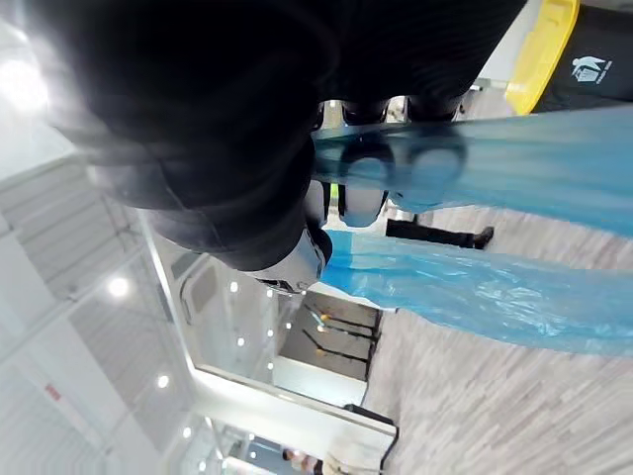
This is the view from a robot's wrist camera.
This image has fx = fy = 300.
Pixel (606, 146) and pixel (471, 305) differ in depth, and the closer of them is pixel (606, 146).
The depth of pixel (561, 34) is 92 centimetres.
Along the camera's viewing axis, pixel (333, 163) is 10 centimetres out.
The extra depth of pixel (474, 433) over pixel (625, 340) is 146 centimetres.
